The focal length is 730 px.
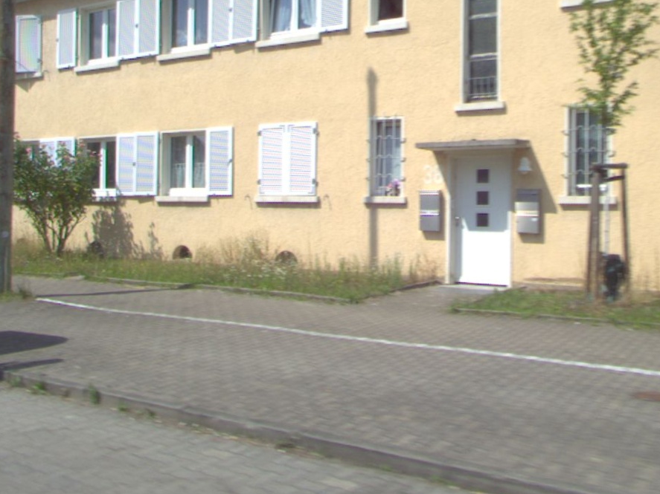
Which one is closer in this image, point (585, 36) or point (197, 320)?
point (197, 320)

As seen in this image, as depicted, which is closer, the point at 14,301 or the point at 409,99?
the point at 14,301

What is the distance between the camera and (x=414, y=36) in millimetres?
12266

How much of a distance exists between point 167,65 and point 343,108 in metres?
4.62

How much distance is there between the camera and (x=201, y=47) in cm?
1524

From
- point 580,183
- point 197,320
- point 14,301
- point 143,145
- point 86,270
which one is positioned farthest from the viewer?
point 143,145

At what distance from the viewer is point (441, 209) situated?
12.1 m

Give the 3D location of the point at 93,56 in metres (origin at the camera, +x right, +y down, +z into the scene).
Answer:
(-5.64, -4.40, 17.60)

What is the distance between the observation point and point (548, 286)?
1110 centimetres

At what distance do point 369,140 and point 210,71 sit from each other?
13.4 ft

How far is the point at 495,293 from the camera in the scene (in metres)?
10.2

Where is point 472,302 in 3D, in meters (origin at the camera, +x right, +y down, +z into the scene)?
(1.84, 0.69, 9.40)

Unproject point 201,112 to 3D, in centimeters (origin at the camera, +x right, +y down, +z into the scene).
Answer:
(-265, -267, 1508)

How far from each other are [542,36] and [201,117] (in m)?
7.25

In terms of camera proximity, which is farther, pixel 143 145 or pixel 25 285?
pixel 143 145

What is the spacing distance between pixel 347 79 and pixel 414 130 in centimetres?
165

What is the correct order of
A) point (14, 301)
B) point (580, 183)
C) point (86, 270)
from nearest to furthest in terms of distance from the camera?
point (14, 301)
point (580, 183)
point (86, 270)

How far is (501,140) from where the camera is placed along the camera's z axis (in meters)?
11.0

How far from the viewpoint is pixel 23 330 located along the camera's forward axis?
8.22m

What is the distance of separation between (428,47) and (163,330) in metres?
6.70

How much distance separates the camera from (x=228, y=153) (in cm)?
1465

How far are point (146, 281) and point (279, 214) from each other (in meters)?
2.94

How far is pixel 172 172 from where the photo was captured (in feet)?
52.1
